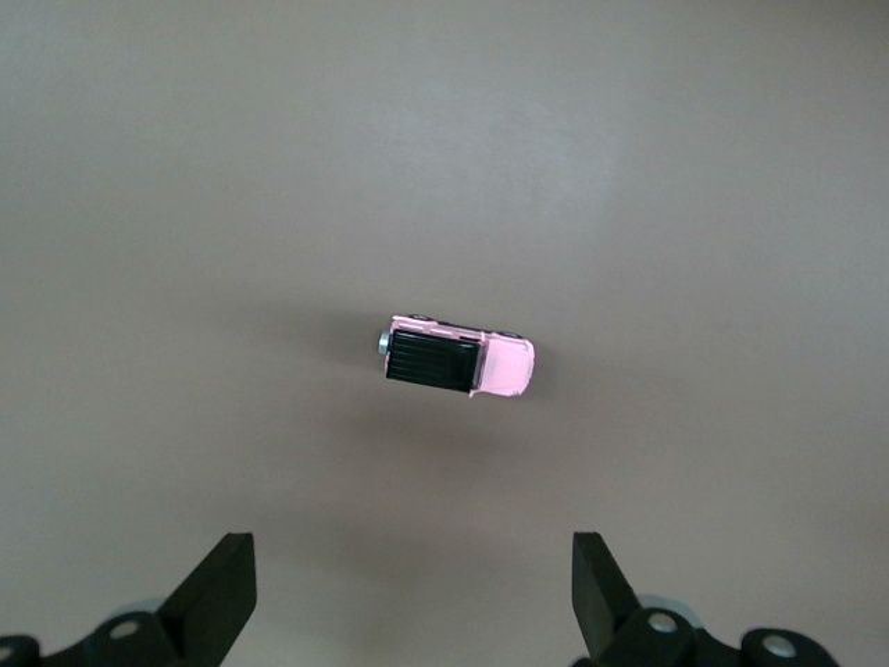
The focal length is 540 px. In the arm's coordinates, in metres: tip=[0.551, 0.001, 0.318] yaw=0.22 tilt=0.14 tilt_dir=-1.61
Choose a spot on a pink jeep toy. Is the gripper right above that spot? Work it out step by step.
Pink jeep toy: at (431, 353)
Going straight down, the gripper lands at: (448, 338)
Gap right in the image ~ -0.014 m
Gap up in the image ~ -0.011 m
Image right, in the arm's axes = (cos(yaw), sin(yaw)) = (cos(0.22), sin(0.22)) = (0.976, 0.218)
Image up, in the arm's axes = (-sin(yaw), cos(yaw)) = (-0.218, 0.976)
Move = gap right * image right + gap up * image up = -0.014 * (0.976, 0.218) + (-0.011) * (-0.218, 0.976) = (-0.011, -0.014) m
Target = tip + move = (0.551, 0.001) + (-0.011, -0.014) = (0.540, -0.013) m
Distance to move = sqrt((-0.011)**2 + (-0.014)**2) = 0.018 m
Lined up (within 0.02 m)? 0.018 < 0.02, so yes
